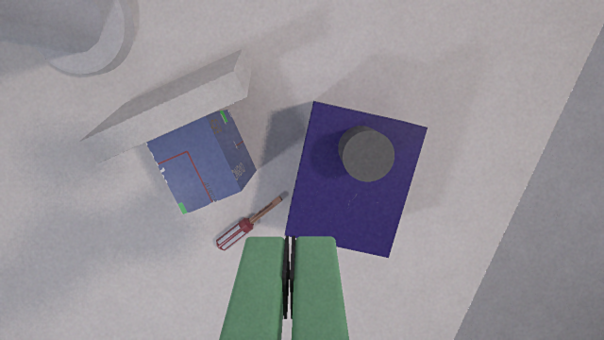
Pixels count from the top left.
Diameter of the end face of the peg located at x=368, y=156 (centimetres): 3
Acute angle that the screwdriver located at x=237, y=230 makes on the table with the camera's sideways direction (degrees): 39
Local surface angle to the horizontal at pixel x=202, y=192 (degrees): 0
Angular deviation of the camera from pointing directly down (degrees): 12
